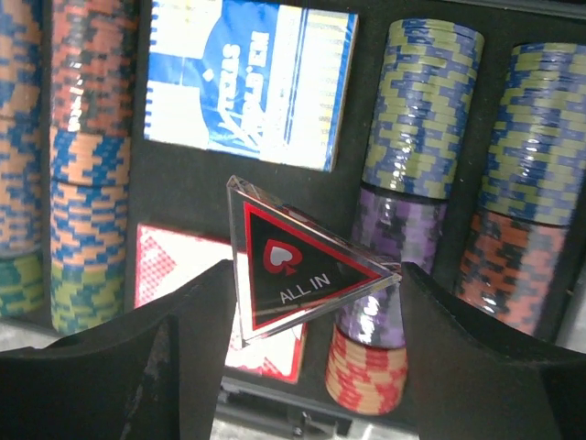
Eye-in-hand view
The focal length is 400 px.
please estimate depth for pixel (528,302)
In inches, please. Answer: Around 6.2 inches.
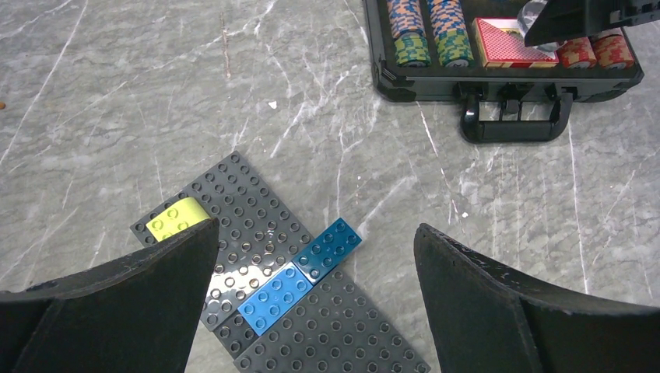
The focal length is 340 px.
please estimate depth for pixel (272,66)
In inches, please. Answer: Around 16.6 inches.
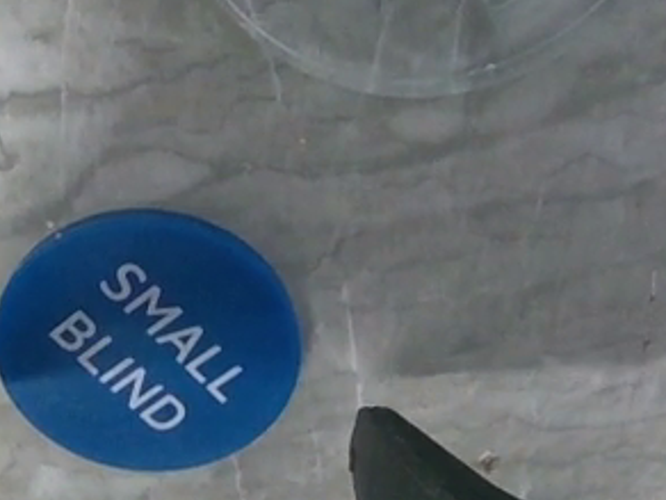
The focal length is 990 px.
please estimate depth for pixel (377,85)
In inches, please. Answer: Around 5.4 inches.
